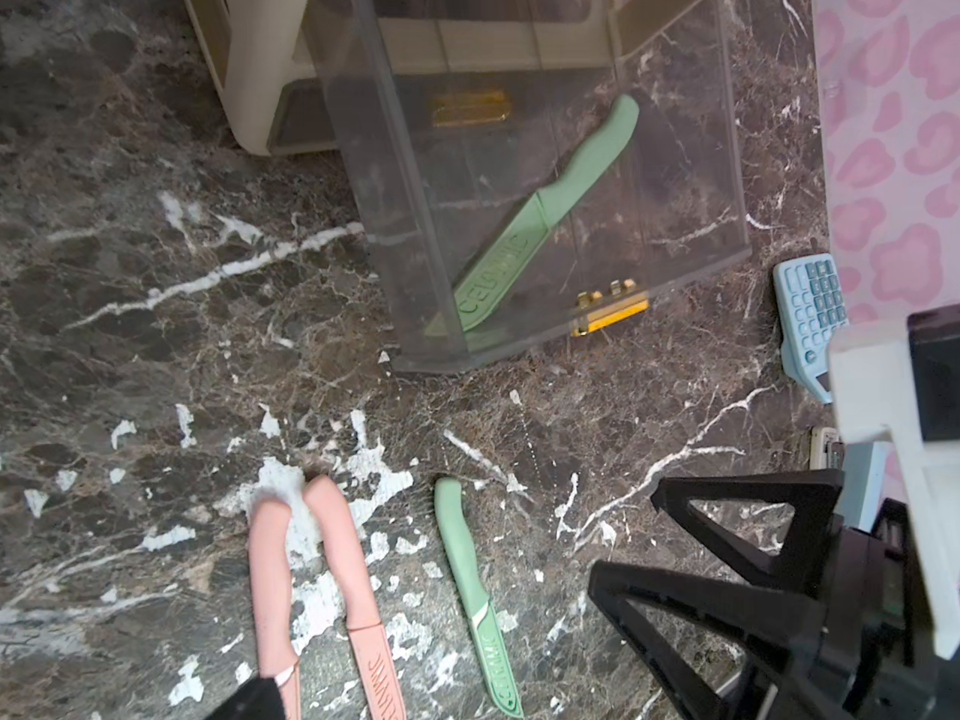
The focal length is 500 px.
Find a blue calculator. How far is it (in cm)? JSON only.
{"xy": [805, 278], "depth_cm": 54.1}
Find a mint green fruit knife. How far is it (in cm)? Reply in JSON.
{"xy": [460, 547], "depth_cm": 31.7}
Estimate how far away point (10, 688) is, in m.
0.212
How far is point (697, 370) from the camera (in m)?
0.465
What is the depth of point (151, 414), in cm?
23.8
